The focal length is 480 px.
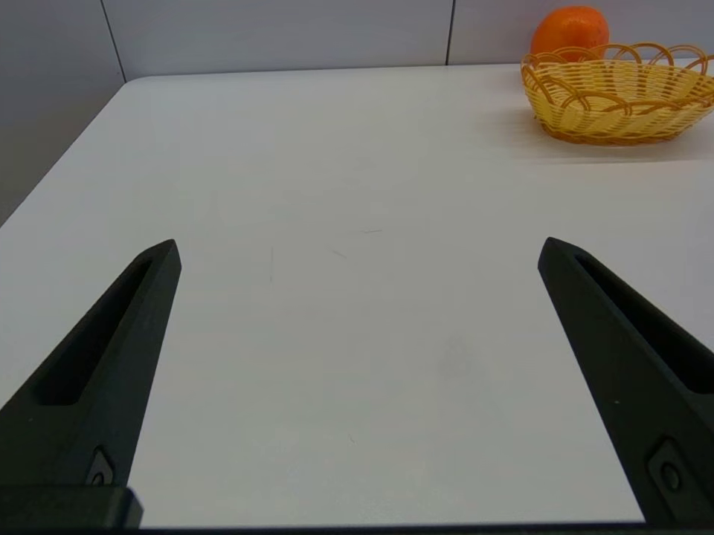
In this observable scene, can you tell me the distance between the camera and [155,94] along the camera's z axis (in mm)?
539

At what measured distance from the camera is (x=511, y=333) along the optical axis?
0.265 m

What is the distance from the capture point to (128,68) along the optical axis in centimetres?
58.2

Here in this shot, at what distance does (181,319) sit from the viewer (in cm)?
27.1

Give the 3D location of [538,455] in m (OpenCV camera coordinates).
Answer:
(0.078, 0.082, 0.210)

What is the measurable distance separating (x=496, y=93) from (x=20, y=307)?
48.4cm

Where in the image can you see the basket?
(628, 93)

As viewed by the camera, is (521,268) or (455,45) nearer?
(521,268)

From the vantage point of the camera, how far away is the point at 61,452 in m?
0.062

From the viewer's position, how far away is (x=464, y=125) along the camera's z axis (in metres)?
0.470

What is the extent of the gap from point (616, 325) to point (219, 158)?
385 mm

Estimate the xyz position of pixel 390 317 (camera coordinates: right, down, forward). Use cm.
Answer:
(1.8, 2.8, 27.3)

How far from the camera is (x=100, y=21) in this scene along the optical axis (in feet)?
1.792

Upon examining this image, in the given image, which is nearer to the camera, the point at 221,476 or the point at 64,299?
the point at 221,476

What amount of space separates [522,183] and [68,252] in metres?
0.340

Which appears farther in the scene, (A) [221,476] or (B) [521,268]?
(B) [521,268]

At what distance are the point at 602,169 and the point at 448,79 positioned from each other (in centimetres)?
23.2

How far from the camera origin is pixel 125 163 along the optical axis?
1.360 feet
